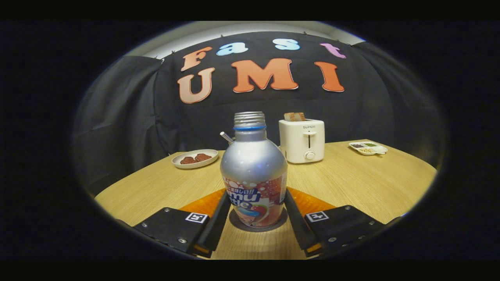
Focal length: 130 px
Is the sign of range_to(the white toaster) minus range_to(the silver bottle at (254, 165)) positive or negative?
positive
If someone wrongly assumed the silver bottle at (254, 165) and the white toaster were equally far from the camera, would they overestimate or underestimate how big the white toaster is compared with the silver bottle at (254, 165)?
underestimate
